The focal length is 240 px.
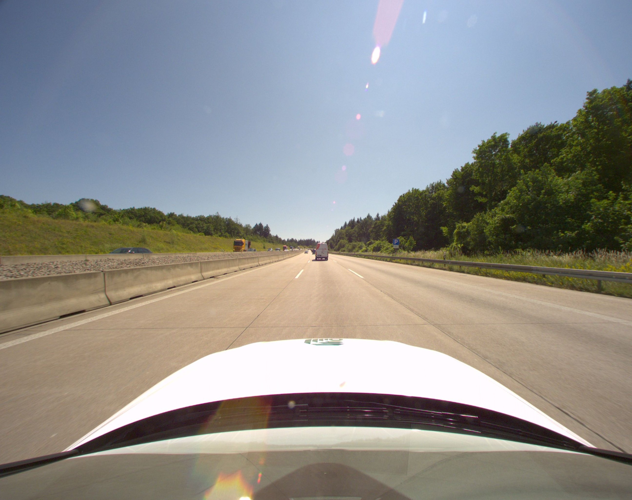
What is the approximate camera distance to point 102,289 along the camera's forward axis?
685cm

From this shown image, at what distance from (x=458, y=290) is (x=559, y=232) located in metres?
16.4

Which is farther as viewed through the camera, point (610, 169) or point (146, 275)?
point (610, 169)

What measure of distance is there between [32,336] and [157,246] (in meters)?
48.9

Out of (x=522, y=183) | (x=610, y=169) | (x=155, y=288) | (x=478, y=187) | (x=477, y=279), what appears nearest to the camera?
(x=155, y=288)

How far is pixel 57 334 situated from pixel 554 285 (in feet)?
49.3

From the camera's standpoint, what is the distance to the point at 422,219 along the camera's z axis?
6471 centimetres

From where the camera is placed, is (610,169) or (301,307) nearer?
(301,307)

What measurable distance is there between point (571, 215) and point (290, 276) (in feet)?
71.1

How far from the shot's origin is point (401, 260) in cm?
2754

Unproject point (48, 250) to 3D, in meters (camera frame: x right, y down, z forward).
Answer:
(-31.40, 0.18, 27.28)

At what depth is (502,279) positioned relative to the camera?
1177 centimetres

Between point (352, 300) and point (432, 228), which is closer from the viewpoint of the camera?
point (352, 300)

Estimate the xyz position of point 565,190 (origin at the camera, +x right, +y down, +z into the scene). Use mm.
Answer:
(19944, -4664, 19278)

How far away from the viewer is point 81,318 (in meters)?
5.60

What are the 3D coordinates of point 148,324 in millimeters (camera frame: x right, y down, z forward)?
(-3686, 1605, 5075)

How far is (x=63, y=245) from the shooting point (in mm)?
29829

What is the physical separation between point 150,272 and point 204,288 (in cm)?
203

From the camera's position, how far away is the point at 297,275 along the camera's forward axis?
15.0 metres

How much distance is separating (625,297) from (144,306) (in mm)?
14259

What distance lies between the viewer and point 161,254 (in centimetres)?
1515

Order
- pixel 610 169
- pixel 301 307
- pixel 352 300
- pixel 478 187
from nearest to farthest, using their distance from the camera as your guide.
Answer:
pixel 301 307
pixel 352 300
pixel 610 169
pixel 478 187

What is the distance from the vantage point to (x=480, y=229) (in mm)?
24945
